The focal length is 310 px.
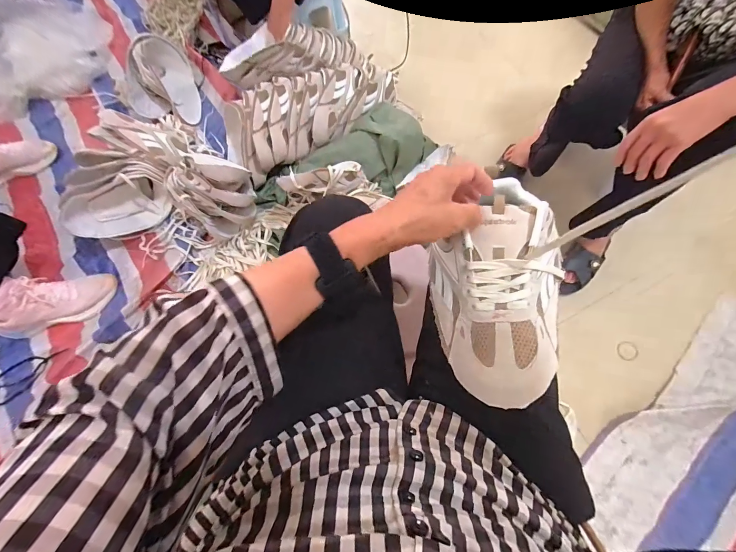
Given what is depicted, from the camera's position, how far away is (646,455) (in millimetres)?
668

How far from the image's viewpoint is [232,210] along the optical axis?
81.1 centimetres

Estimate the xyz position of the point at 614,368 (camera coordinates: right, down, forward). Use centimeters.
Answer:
(59.1, 22.1, 75.0)

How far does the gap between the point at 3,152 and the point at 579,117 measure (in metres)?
1.504

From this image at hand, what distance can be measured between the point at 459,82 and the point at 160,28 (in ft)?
3.748

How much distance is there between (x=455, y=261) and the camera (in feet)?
1.096

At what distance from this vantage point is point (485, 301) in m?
0.311

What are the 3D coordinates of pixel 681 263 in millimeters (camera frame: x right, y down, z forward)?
(761, -30, 761)

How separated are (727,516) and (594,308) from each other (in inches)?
17.89

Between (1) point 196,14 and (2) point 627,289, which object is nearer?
(2) point 627,289

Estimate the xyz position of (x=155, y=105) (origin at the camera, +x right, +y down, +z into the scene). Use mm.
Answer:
(-704, -564, 1036)

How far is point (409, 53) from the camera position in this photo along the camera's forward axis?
114.5cm

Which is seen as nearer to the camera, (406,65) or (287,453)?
(287,453)

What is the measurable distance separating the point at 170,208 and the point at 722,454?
145.3cm

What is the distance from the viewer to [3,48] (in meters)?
1.082

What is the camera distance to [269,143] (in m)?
0.834

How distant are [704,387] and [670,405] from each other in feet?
0.430

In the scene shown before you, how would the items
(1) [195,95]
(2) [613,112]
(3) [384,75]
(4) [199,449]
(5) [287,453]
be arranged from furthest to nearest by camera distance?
1. (1) [195,95]
2. (3) [384,75]
3. (2) [613,112]
4. (5) [287,453]
5. (4) [199,449]

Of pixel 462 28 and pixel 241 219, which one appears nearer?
pixel 241 219

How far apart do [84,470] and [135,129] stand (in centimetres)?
88.8

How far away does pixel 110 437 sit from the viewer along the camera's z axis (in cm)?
16.7

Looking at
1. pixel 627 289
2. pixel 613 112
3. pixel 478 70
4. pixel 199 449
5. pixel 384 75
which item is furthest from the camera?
pixel 478 70

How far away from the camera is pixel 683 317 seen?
0.765m
